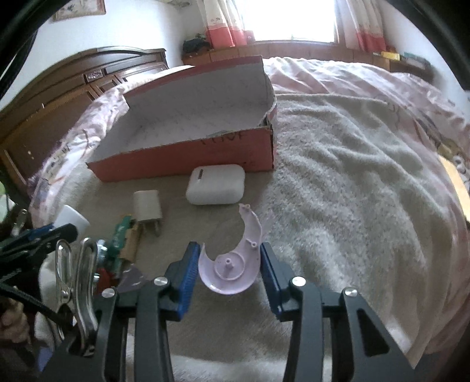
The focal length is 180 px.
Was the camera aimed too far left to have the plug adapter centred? no
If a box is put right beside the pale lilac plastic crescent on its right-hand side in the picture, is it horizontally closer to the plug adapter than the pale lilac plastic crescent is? no
